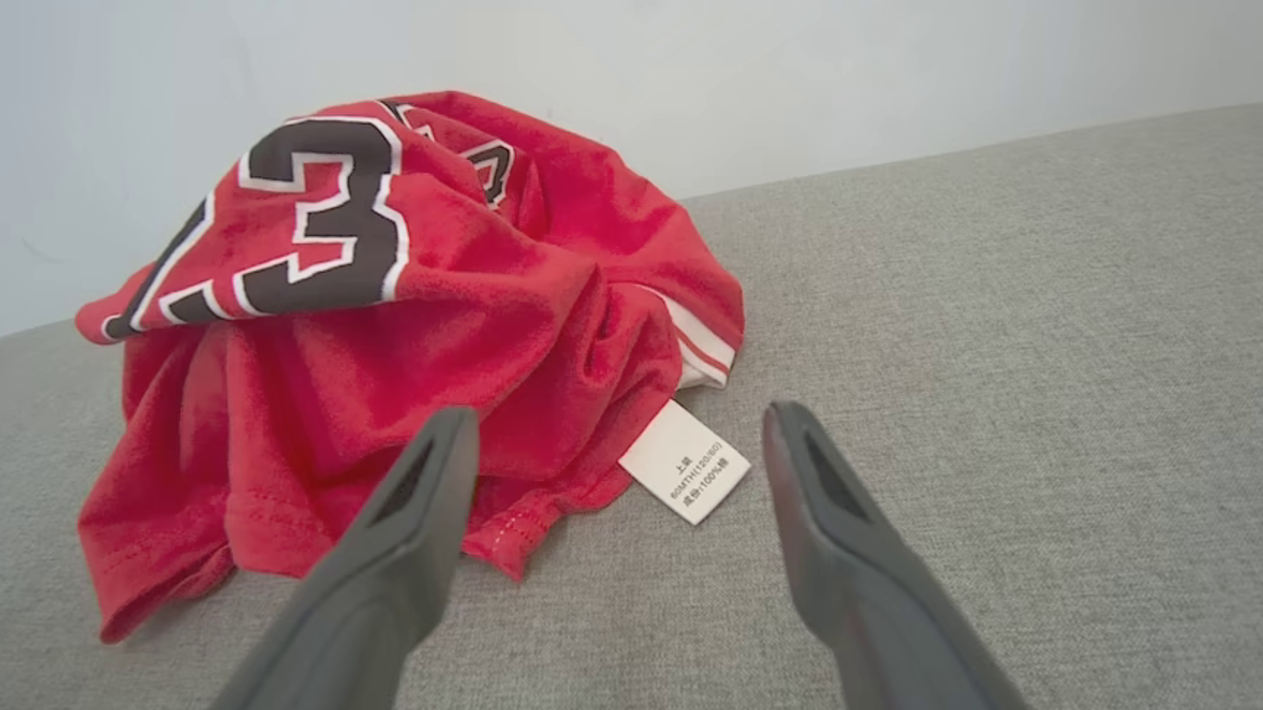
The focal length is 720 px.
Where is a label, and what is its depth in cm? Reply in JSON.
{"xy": [687, 461], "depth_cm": 22.2}
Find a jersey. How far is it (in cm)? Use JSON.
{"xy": [395, 310], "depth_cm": 19.0}
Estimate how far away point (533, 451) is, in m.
0.21
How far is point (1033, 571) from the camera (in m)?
0.18
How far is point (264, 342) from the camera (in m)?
0.19
